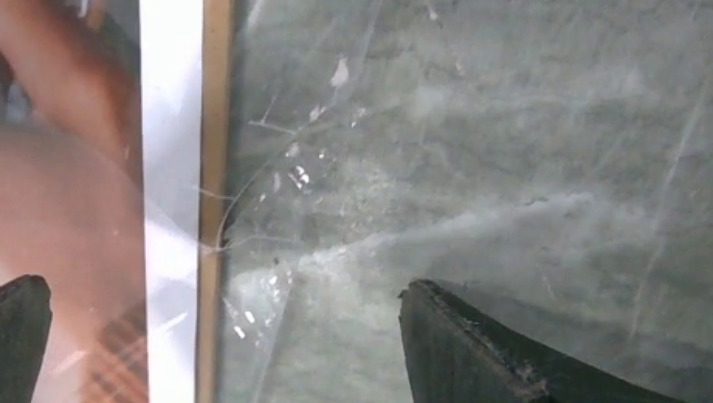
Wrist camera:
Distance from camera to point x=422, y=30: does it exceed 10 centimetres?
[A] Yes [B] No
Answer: A
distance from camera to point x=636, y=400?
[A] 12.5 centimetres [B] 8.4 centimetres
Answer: B
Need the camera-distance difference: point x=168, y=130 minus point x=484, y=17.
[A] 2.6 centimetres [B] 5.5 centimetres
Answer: A
